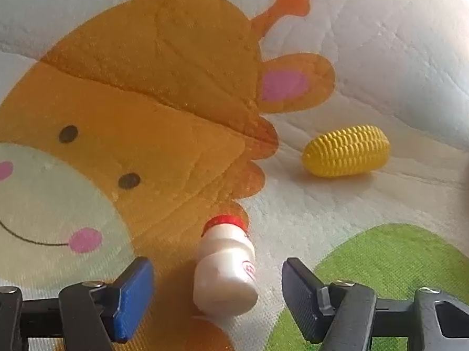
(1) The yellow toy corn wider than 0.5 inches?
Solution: Yes
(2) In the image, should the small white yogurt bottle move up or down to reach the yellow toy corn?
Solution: Up
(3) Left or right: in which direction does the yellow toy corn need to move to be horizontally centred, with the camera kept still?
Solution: Left
